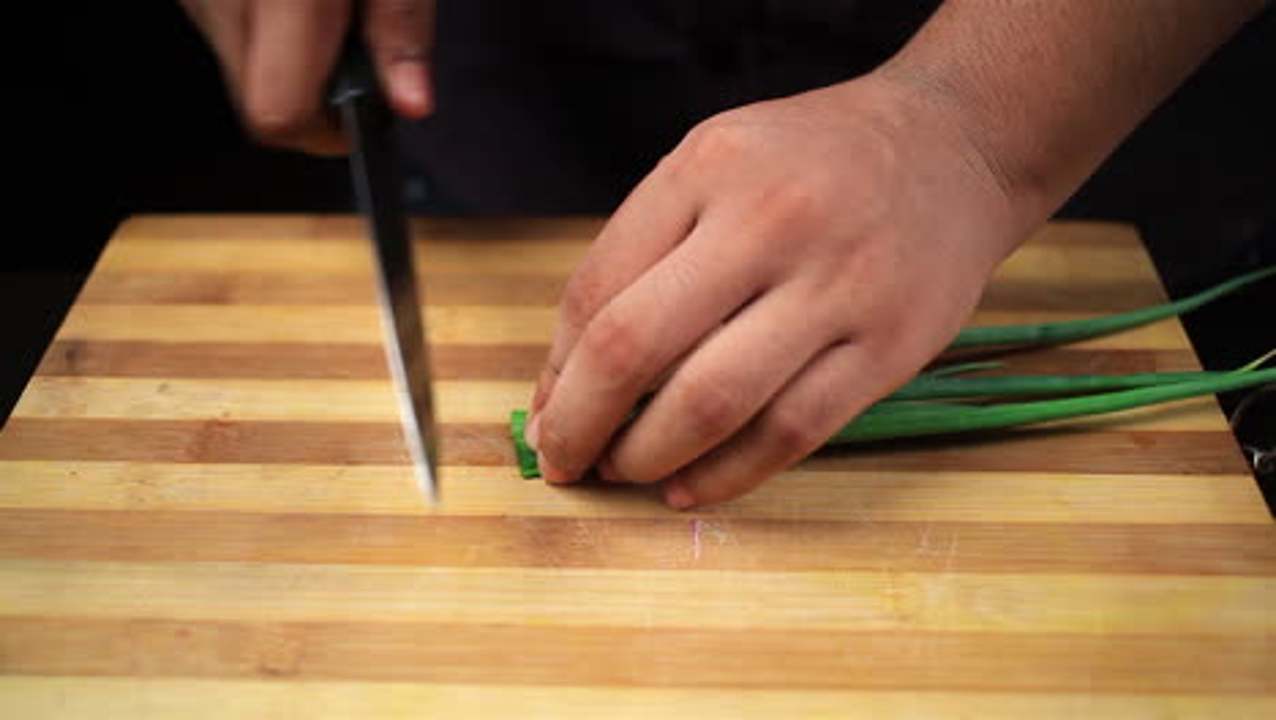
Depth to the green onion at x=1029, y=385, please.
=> Roughly 605 mm.
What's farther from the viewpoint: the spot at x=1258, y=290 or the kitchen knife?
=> The spot at x=1258, y=290.
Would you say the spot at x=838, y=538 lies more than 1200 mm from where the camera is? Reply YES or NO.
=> NO.
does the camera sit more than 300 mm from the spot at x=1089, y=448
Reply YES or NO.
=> YES.
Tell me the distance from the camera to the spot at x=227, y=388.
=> Roughly 619 mm.
